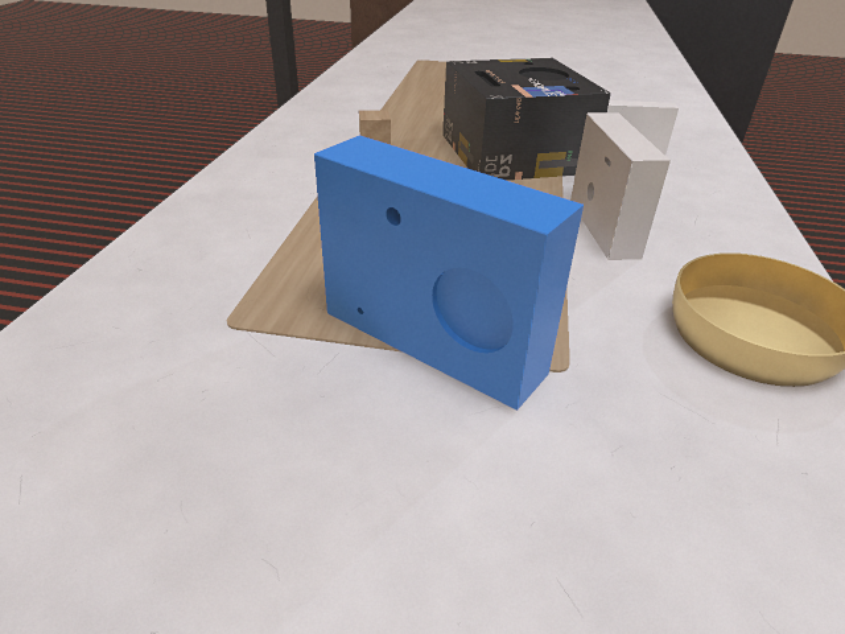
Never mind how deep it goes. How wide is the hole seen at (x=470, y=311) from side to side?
0.05 m

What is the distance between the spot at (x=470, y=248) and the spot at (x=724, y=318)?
0.20 m

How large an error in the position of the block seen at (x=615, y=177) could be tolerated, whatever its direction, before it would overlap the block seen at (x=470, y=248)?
0.15 m

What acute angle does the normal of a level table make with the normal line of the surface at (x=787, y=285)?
78 deg

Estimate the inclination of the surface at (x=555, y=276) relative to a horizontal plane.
90 deg

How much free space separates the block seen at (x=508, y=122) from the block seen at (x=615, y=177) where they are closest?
0.05 m

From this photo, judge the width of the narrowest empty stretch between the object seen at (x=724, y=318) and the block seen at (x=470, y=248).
0.09 m

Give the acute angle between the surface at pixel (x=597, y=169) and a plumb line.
0 deg

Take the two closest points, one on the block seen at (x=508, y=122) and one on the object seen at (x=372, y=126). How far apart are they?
0.06 m

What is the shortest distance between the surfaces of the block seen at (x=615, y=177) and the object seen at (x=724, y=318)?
0.05 m

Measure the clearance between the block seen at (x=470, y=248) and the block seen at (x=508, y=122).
0.20 m

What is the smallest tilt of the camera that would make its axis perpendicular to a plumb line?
37 deg

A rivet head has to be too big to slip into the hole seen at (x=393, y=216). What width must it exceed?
0.01 m

